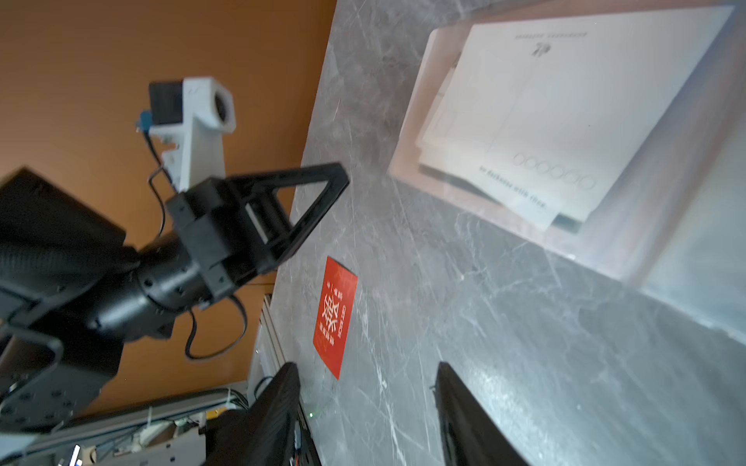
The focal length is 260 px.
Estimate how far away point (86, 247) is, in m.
0.15
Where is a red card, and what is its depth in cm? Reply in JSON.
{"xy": [340, 282], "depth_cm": 37.9}
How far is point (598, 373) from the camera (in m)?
0.15
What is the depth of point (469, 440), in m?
0.07
